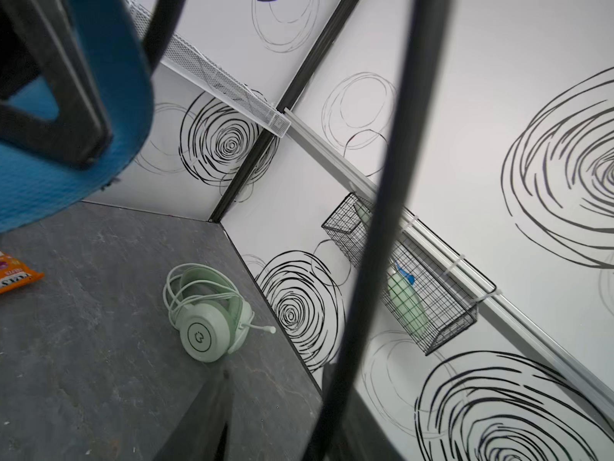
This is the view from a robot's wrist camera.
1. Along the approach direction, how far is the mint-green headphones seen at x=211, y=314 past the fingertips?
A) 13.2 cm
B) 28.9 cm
B
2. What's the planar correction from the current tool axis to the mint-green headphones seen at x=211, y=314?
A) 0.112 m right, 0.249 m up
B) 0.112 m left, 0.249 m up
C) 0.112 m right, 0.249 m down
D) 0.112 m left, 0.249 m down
D
